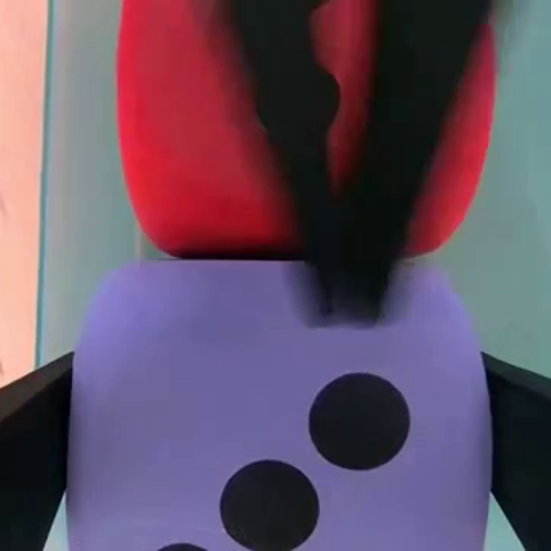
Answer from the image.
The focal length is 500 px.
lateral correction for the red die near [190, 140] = left
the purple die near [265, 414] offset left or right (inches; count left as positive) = +0.1
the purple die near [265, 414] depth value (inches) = 3.4
